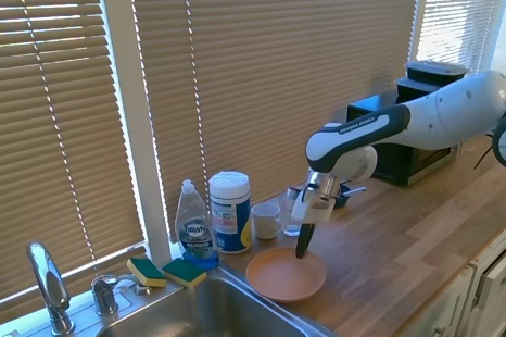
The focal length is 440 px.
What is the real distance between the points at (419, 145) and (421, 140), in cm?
1.7
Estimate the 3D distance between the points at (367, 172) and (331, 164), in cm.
11.1
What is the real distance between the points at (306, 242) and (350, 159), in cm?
26.4
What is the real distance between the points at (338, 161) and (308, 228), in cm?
22.6
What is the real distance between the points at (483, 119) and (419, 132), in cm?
11.1
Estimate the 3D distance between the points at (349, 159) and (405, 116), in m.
0.169
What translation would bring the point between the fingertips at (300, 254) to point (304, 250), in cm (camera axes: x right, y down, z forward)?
1.0, -1.2, -1.3
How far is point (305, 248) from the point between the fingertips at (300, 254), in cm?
2.5
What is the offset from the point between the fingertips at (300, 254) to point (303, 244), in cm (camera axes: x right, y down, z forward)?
0.7, -2.9, -1.8
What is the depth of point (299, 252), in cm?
113.3
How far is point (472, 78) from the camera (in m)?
0.763
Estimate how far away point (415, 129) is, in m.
0.827
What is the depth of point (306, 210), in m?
1.030
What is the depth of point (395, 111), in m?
0.836
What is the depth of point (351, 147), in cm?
89.7
